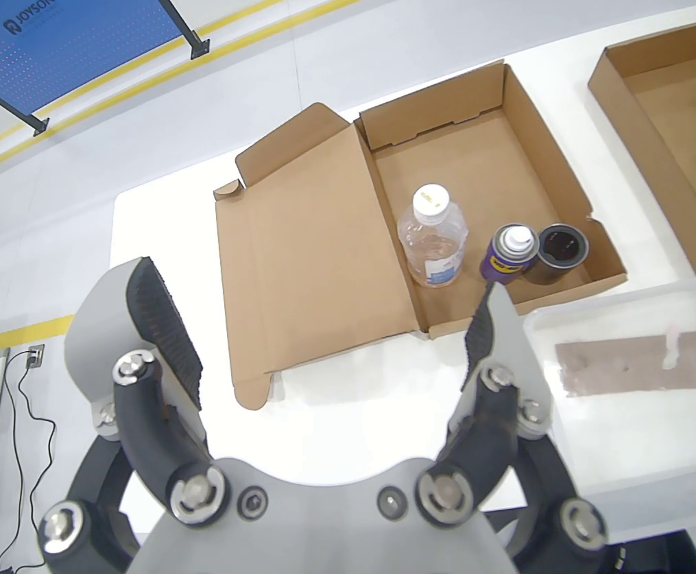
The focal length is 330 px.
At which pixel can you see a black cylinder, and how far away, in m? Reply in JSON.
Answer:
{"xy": [563, 251], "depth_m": 0.358}

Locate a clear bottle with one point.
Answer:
(434,237)

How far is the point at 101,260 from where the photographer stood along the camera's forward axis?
5.465 ft

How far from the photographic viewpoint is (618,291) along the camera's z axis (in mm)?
389

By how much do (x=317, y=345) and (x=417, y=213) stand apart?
8.56 inches

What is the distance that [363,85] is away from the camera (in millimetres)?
1565

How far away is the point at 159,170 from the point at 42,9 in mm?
1171

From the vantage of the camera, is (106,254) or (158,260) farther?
(106,254)

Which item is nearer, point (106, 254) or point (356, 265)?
point (356, 265)

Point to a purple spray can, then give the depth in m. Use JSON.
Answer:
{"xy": [508, 254], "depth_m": 0.331}

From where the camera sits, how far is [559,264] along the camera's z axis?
0.343 m

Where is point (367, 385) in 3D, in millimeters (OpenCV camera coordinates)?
(25, 127, 431)

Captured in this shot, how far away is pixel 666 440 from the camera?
341 mm

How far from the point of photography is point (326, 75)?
5.407ft

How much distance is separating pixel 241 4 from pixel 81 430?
246.5 cm

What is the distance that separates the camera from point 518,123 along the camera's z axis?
0.448 m

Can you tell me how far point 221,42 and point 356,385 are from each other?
7.943 ft

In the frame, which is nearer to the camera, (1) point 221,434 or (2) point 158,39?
(1) point 221,434

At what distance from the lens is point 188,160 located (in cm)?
171.3

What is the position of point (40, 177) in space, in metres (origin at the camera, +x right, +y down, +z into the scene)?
(-2.128, -0.754, 2.046)
